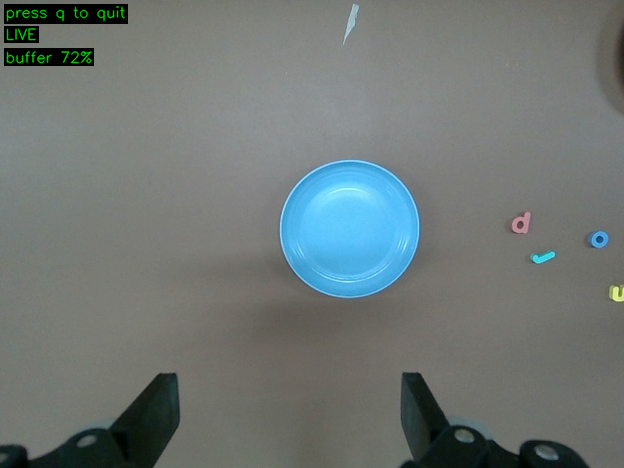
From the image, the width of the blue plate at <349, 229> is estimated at 19.7cm.
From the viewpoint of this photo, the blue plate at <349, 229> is 55.3cm away.
